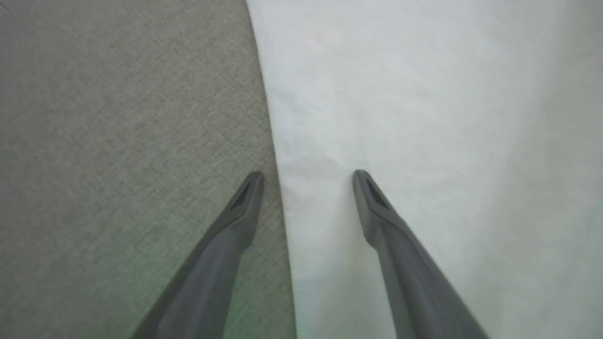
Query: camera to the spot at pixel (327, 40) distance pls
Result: 10.8 cm
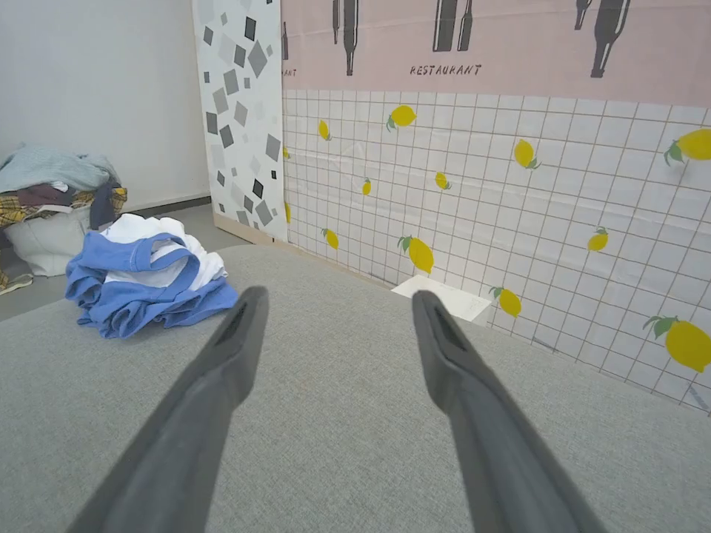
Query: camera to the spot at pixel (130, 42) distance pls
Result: 146.4 cm
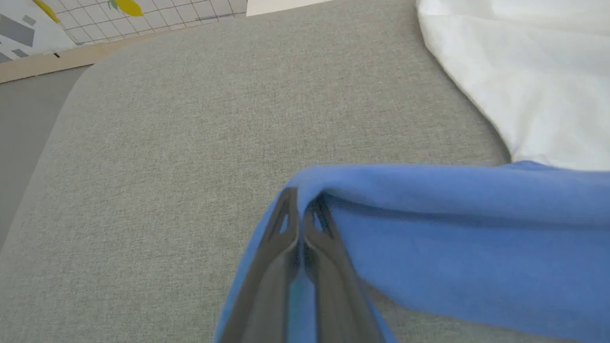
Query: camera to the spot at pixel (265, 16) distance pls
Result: 30.7 cm
